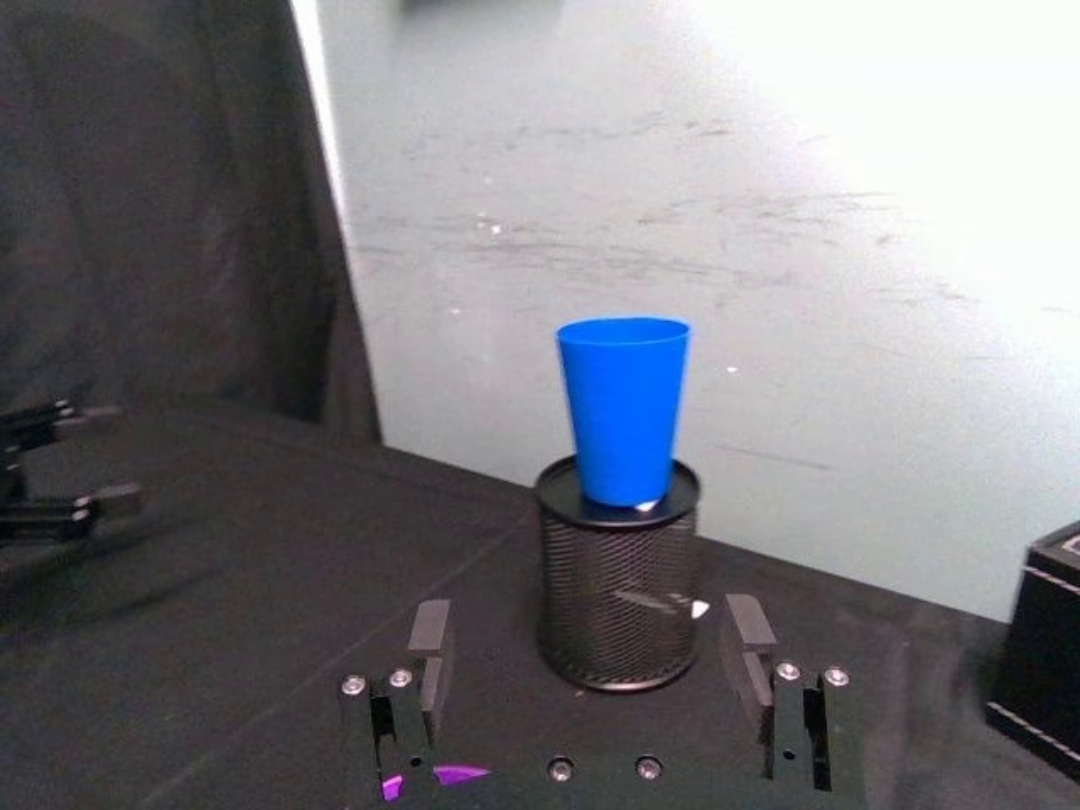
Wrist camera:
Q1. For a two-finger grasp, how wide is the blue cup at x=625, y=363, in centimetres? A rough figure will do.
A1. 5 cm

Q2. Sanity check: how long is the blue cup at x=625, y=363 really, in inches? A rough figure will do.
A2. 4 in

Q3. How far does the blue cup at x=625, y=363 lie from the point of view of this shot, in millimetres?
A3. 289 mm

